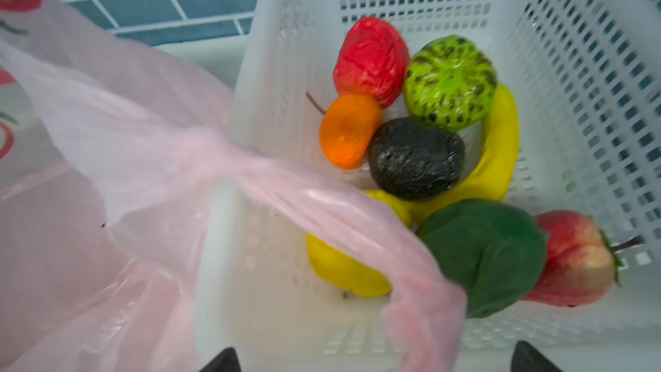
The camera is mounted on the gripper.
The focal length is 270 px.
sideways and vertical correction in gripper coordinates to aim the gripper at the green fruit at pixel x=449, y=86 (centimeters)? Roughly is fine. 6 centimeters right and 7 centimeters up
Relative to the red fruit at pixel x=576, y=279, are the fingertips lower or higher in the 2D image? lower
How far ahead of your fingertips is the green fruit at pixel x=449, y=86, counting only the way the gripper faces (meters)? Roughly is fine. 0.16 meters
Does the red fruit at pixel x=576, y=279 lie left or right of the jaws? right
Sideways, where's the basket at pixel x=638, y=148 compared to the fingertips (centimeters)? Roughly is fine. 18 centimeters right
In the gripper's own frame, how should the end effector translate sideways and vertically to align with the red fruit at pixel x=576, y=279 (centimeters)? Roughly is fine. 13 centimeters right and 3 centimeters down
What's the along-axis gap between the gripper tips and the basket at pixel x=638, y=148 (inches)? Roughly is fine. 5 inches
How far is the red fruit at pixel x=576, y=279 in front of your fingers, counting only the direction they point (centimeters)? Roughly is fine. 7 centimeters
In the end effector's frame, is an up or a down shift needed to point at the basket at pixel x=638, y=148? up
